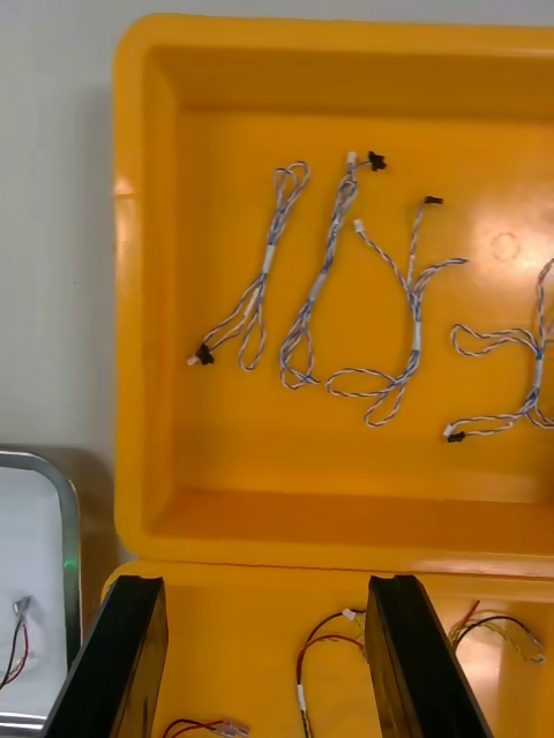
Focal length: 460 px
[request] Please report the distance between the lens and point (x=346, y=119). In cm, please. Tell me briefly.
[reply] The estimated depth of point (x=346, y=119) from the camera is 30.1 centimetres.
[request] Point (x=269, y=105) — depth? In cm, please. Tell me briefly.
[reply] Along the camera's viewing axis, point (x=269, y=105) is 29.7 centimetres out.
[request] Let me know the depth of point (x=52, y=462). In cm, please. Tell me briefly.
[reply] Point (x=52, y=462) has a depth from the camera of 30.9 centimetres.
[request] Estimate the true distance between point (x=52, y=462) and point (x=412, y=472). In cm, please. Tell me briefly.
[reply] The distance of point (x=52, y=462) from point (x=412, y=472) is about 25.4 centimetres.
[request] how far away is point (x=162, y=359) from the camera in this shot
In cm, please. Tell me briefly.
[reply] The z-distance from the camera to point (x=162, y=359) is 30.3 centimetres.
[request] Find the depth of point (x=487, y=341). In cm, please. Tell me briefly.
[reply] The estimated depth of point (x=487, y=341) from the camera is 31.7 centimetres.
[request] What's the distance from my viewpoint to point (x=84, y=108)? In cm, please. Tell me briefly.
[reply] The estimated depth of point (x=84, y=108) from the camera is 30.5 centimetres.
